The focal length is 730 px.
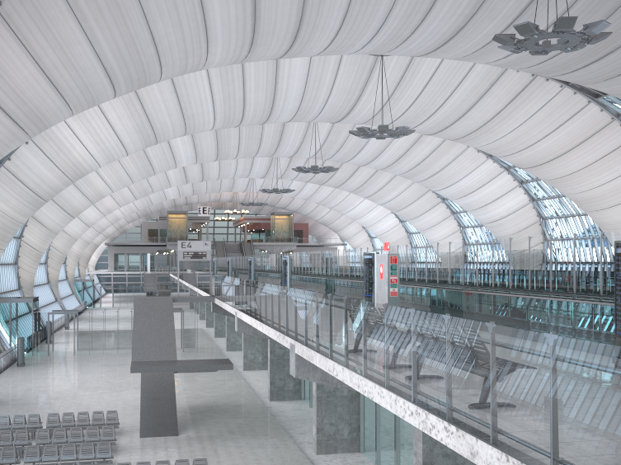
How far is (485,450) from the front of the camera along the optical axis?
6.43 meters

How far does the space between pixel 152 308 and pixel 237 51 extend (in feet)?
38.9

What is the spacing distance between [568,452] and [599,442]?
1.31 feet

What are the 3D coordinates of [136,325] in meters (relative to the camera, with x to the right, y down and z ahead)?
(-7.11, 3.79, 29.71)

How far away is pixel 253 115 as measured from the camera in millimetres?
49909

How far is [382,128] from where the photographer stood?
42595mm

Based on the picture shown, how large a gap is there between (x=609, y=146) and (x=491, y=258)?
3609 centimetres

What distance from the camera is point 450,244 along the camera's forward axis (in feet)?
74.3

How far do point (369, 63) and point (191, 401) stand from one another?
2377 centimetres

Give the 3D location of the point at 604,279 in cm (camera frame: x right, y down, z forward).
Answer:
(602, 98, 1503)

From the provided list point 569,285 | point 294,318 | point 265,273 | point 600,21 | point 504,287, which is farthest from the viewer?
point 265,273

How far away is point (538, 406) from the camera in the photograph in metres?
5.54

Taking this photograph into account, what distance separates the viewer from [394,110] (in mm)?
51191

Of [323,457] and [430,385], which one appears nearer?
[430,385]

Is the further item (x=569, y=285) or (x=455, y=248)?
(x=455, y=248)

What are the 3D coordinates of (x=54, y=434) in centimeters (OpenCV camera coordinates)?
(-876, 692, 2470)

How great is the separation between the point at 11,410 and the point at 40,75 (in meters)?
14.8

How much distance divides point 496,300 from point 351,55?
31.4 m

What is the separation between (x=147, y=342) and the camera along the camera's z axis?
2837cm

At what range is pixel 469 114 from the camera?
51.1 meters

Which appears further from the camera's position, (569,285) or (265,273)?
(265,273)

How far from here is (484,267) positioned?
20363 millimetres

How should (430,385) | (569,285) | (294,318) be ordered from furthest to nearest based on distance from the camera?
(569,285) > (294,318) > (430,385)
